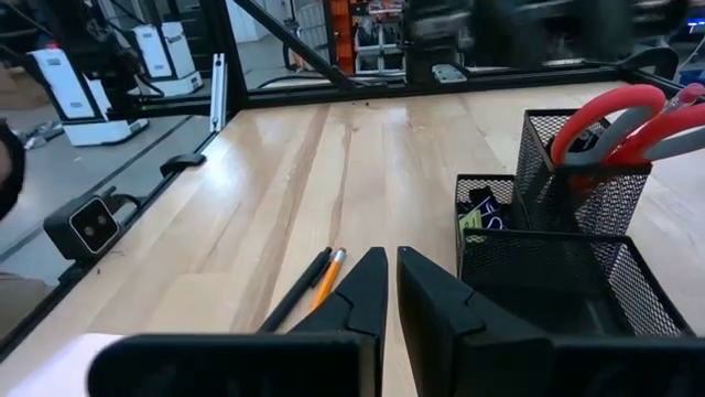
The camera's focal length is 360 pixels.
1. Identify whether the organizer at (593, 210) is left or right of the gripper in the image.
Right.
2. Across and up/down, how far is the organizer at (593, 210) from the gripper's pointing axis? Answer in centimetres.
Right: 14.4 centimetres, down: 3.0 centimetres.
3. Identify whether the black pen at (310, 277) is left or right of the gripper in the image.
Left.
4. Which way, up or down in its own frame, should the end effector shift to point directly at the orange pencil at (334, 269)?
Down.
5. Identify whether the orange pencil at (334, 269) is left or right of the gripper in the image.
Left.
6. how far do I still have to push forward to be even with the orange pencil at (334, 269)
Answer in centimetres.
15.8 centimetres.
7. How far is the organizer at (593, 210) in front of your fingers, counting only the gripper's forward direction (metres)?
0.115 metres.
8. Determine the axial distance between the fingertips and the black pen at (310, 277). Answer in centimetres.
15.2 centimetres.
